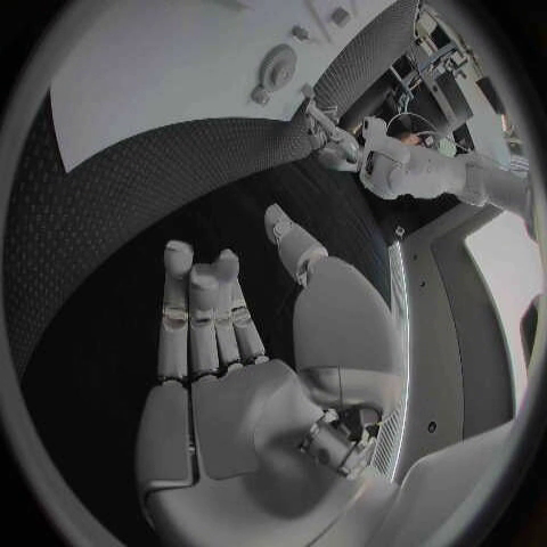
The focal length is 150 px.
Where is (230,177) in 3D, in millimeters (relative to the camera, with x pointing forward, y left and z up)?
(328, 92, 181)

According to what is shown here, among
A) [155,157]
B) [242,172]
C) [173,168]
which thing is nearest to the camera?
[155,157]

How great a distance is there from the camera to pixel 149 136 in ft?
0.34

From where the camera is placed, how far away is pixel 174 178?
18.6 cm

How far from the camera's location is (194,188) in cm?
24.8

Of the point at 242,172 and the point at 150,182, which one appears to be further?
the point at 242,172

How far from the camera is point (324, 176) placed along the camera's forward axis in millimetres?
1755

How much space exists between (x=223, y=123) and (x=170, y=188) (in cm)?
11.3

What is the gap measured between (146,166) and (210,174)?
14.1cm

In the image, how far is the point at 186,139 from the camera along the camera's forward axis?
0.15m

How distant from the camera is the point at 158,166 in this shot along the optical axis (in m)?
0.15

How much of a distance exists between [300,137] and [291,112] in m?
0.19

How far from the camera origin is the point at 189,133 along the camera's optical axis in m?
0.15

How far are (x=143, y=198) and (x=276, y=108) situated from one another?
0.26 m

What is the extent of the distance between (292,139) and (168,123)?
39.7cm

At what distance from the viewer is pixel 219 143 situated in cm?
20.5

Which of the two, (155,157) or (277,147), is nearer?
(155,157)

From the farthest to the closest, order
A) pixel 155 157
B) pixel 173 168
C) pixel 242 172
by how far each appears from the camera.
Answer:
pixel 242 172, pixel 173 168, pixel 155 157

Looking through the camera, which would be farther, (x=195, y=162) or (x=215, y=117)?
(x=195, y=162)

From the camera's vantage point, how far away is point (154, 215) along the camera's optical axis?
0.20 meters

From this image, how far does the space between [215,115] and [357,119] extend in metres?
1.49

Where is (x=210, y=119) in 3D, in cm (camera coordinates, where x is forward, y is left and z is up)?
(15.1, 7.7, 15.9)

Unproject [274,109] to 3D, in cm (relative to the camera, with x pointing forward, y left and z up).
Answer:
(22.3, -0.8, 24.2)
